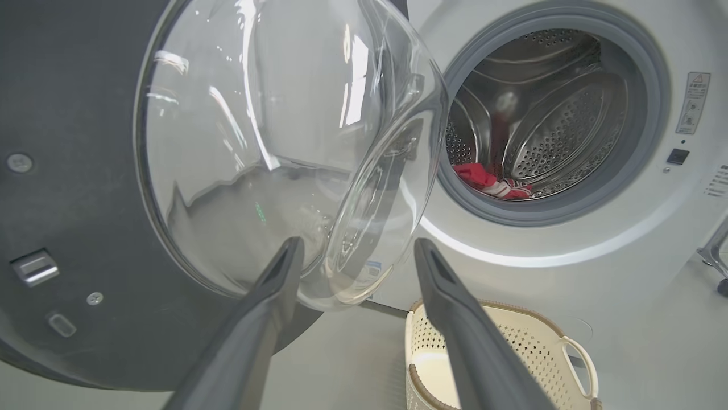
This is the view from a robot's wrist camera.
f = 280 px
Depth-wise, of the spot at pixel (578, 194) and the spot at pixel (582, 329), the nearer is the spot at pixel (578, 194).
Depth-wise, of the spot at pixel (368, 327) and the spot at pixel (454, 247), the nearer is the spot at pixel (454, 247).
Depth-wise, of the spot at pixel (466, 100) and the spot at pixel (645, 204), the nearer is the spot at pixel (645, 204).
The 3D distance between the spot at pixel (454, 247) and the spot at pixel (443, 55) comes to 308mm.
